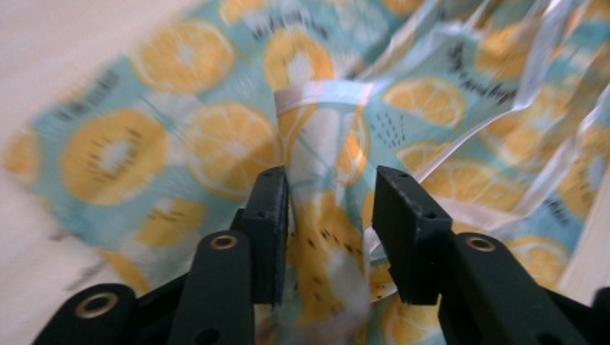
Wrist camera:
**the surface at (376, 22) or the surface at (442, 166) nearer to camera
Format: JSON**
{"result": "surface at (442, 166)"}

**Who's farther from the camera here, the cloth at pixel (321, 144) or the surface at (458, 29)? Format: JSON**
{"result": "surface at (458, 29)"}

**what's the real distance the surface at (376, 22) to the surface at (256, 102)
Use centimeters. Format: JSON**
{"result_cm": 10.9}

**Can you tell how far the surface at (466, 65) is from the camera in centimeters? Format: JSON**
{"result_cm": 20.9}

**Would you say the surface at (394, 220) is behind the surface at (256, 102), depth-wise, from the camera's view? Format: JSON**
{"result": false}

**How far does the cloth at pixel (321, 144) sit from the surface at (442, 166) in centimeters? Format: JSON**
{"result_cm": 11.3}

